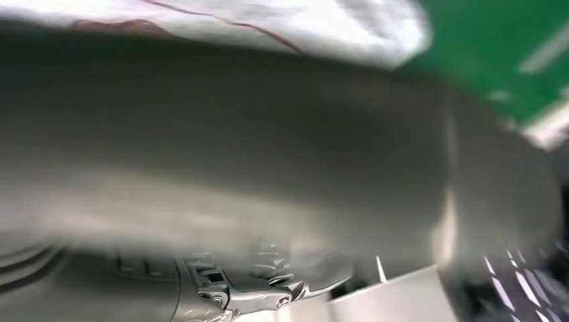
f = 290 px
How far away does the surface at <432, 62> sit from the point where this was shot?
0.367 metres or so.

